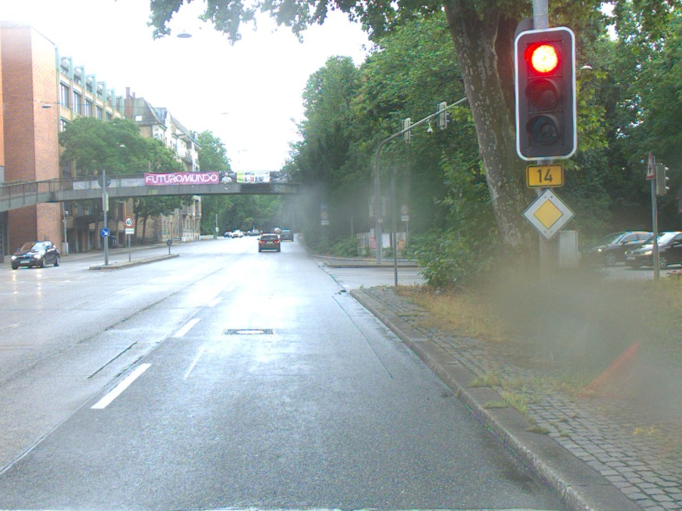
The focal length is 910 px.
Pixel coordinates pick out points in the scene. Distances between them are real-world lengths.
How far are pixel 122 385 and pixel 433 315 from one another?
6423mm

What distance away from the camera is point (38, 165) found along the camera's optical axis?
7675 cm

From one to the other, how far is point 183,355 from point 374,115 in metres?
58.7

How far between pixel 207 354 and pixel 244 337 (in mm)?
2103

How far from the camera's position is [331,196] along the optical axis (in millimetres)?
62824

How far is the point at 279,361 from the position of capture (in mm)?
11109

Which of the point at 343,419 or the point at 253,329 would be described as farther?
the point at 253,329

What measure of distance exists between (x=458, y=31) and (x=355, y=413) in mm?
16756

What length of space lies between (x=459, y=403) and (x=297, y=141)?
6344 centimetres

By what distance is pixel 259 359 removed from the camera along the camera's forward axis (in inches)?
439

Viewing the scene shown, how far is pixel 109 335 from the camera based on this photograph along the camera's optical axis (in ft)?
46.1

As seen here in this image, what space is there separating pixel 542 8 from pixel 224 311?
1016cm

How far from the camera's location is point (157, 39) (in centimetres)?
1888

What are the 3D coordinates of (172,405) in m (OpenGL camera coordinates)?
(-1.53, -1.30, -8.19)

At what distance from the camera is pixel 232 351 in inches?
469

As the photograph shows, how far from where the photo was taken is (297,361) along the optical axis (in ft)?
36.4

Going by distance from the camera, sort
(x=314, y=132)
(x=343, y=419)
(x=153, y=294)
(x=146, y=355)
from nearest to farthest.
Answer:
(x=343, y=419) → (x=146, y=355) → (x=153, y=294) → (x=314, y=132)

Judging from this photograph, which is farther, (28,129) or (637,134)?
(28,129)

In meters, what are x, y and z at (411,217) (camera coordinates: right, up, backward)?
(4.16, 2.13, -53.91)

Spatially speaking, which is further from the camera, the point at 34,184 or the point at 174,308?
the point at 34,184

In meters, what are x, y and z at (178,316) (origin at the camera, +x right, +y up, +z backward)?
(-3.12, -1.13, -17.22)

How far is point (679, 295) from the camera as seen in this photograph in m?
19.4

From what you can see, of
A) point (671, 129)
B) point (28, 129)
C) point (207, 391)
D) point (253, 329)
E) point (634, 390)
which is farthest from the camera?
point (28, 129)
